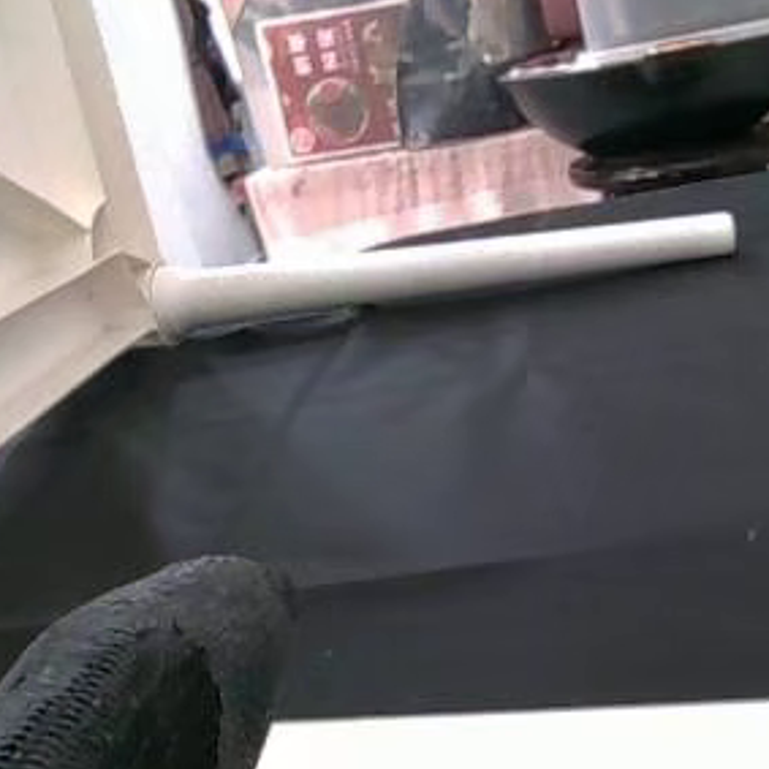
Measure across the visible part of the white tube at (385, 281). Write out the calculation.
Real span: about 36.8 cm
Opposite edges: (153, 304), (735, 247)
Span in pixels = sqrt((735 - 153)^2 + (304 - 247)^2) = 585 px
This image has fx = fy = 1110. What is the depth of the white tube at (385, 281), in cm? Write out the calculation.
Distance = focal length * real span / span in pixels = 1110 * 36.8 / 585 = 69.8 cm
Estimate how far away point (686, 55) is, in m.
1.122
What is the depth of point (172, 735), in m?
0.075
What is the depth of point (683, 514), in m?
0.385
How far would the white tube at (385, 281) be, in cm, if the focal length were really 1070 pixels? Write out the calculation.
Distance = focal length * real span / span in pixels = 1070 * 36.8 / 585 = 67.3 cm
